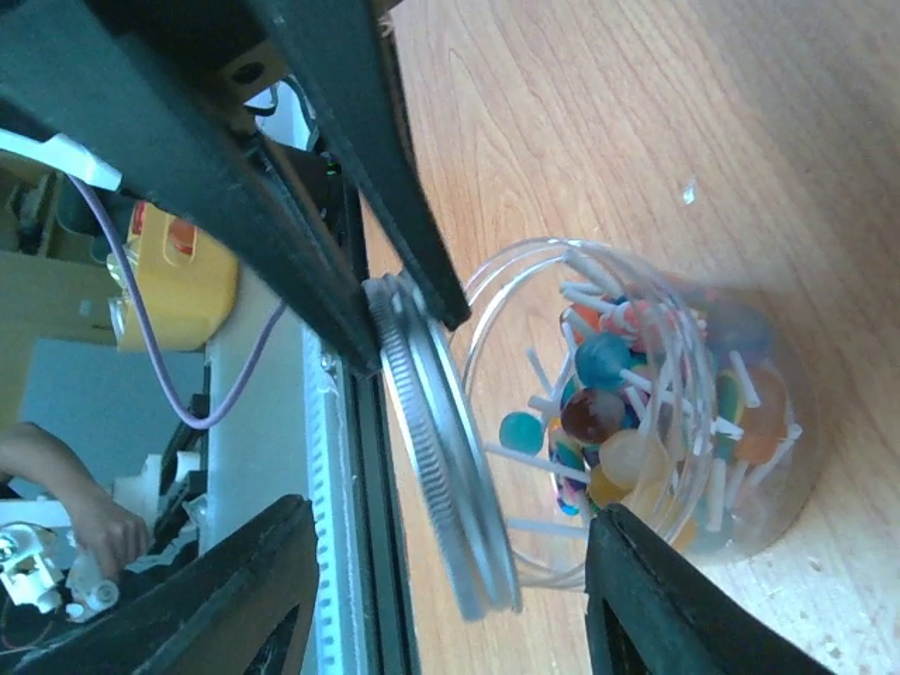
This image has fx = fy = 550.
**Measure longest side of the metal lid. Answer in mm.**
67 millimetres

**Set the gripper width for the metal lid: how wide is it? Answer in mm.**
12 millimetres

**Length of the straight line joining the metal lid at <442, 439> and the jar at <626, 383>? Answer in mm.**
46 millimetres

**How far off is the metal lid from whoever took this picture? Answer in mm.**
92 millimetres

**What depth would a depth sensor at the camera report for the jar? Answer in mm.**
117 millimetres

